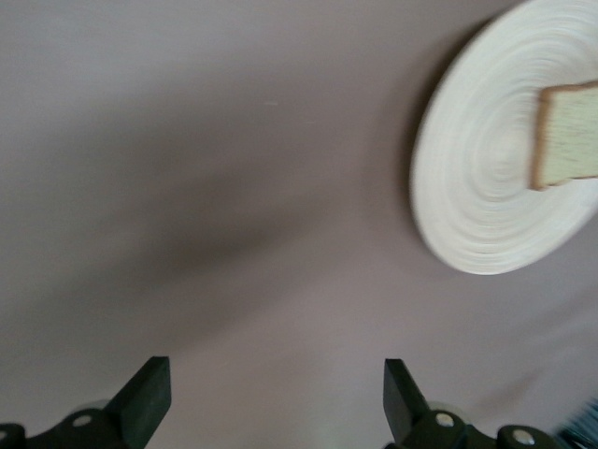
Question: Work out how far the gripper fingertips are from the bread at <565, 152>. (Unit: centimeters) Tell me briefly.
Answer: 42.7 cm.

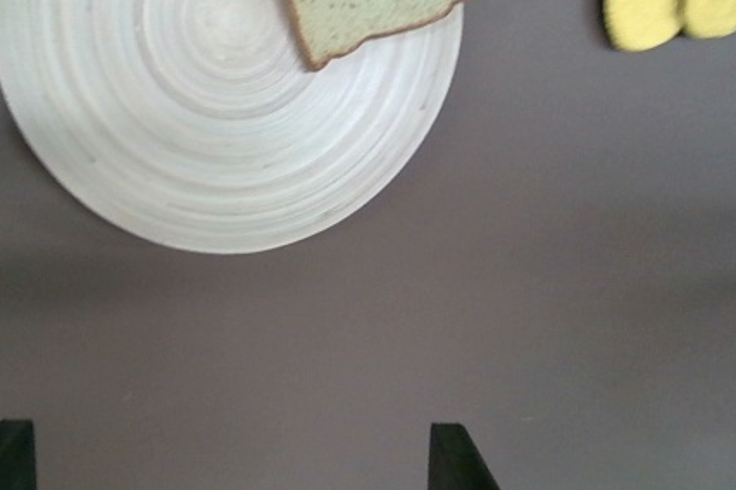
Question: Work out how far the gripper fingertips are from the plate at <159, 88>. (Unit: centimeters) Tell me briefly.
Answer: 29.6 cm.

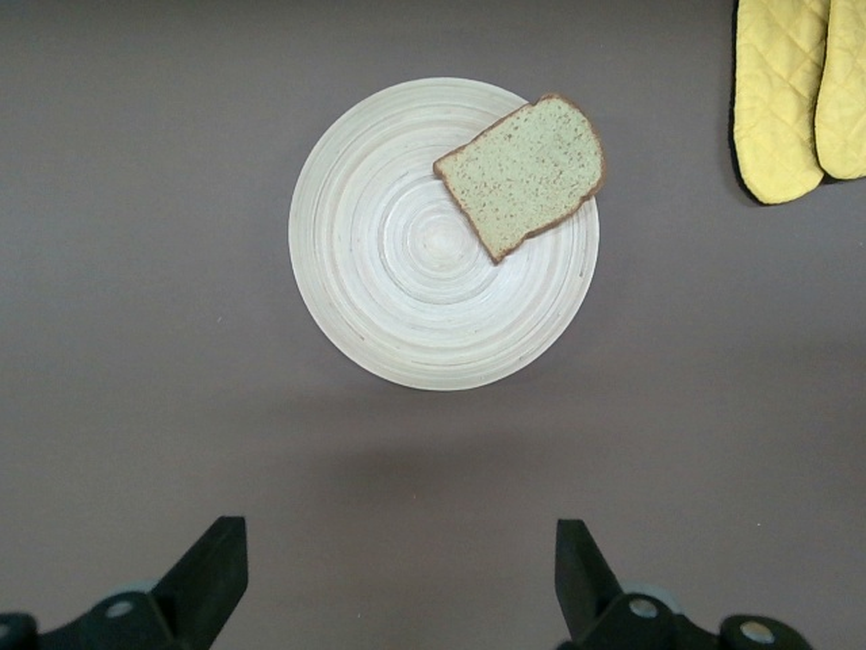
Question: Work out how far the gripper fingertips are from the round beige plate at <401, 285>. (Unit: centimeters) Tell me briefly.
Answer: 39.1 cm.

